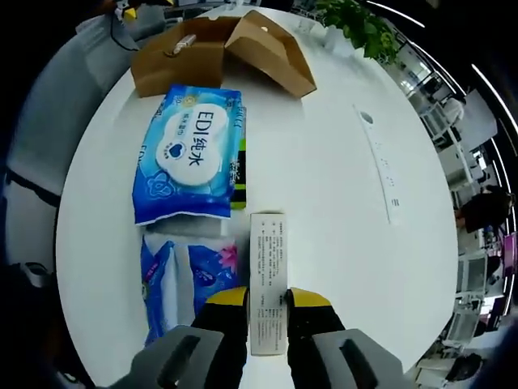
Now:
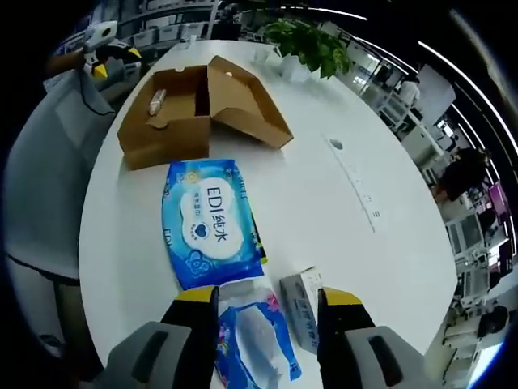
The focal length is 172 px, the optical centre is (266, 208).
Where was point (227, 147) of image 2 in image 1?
[243, 88]
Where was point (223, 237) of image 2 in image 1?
[197, 161]
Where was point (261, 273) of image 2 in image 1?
[227, 214]
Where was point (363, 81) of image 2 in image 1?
[411, 87]
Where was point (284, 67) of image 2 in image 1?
[328, 39]
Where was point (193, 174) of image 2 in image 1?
[192, 99]
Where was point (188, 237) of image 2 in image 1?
[160, 155]
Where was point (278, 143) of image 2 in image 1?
[299, 92]
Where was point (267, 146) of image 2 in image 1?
[286, 93]
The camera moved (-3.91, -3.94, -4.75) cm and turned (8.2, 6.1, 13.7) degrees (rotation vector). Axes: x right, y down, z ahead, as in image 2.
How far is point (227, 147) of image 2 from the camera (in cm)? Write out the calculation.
In image 1: (243, 88)
Lens distortion: too large to triangulate
Depth ≈ 31.1 cm
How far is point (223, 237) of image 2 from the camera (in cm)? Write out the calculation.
In image 1: (197, 161)
Lens distortion: too large to triangulate
Depth ≈ 19.9 cm
